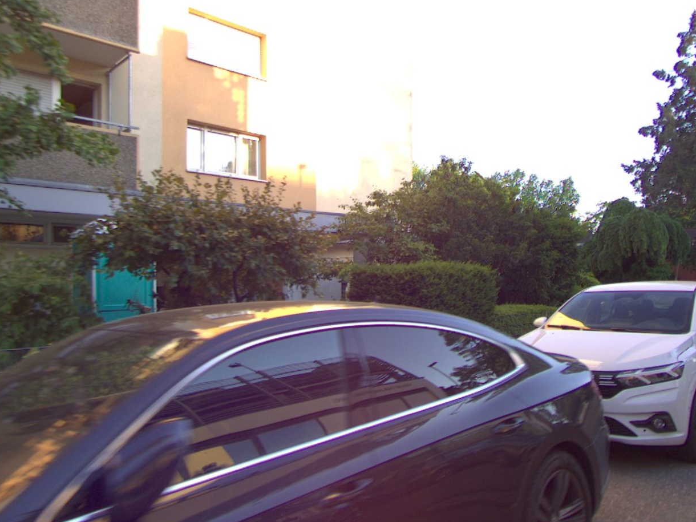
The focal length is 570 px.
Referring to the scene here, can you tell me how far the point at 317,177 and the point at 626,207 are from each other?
2894 cm

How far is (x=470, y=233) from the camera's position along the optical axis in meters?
12.9

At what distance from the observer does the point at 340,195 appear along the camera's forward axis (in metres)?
18.9

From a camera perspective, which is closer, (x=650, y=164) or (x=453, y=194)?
(x=453, y=194)

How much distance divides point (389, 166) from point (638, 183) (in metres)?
30.5

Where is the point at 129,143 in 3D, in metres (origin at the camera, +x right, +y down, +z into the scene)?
(-4.17, -2.16, 10.62)

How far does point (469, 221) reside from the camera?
42.9ft

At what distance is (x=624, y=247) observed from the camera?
3608 cm

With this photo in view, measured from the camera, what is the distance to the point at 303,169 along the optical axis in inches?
656

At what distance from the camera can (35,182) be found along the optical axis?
9.32 m

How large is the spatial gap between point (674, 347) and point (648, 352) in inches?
9.1

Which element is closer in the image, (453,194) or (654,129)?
(453,194)

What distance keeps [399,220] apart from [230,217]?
20.2 feet

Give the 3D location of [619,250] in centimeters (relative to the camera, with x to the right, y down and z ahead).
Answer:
(1696, -65, 3636)

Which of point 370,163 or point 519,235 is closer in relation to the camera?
point 519,235

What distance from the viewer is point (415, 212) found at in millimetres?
12977

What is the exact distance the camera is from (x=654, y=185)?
136 feet

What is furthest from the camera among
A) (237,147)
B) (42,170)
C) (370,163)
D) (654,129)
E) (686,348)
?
(654,129)

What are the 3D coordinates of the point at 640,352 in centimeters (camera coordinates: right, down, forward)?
(245, 74, 486)

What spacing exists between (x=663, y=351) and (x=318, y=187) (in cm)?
1417

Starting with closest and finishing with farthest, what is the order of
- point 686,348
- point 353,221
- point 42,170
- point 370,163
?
point 686,348, point 42,170, point 353,221, point 370,163

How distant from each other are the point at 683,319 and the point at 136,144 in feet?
30.4

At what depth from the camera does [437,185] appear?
13.8 m
